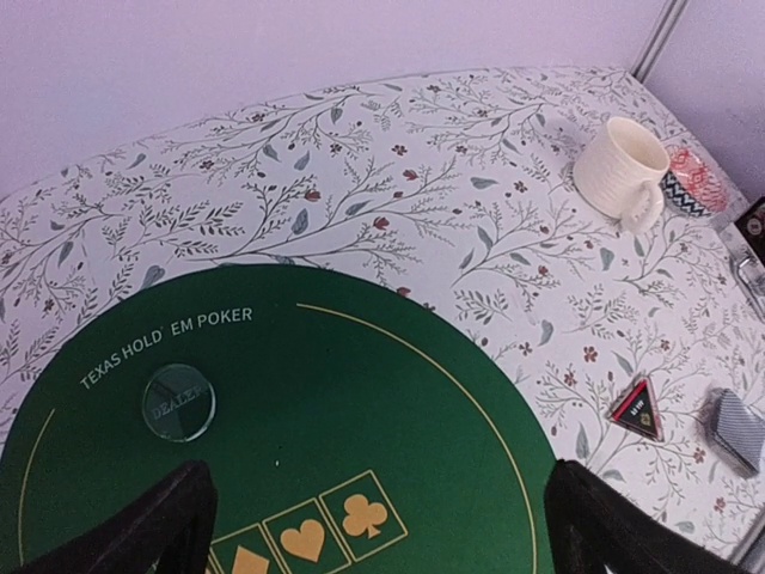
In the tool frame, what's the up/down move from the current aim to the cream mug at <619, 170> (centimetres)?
up: 3.4

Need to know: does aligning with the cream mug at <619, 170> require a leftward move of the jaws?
No

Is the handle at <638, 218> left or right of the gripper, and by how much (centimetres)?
right: 28.9

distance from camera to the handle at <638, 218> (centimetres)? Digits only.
38.9

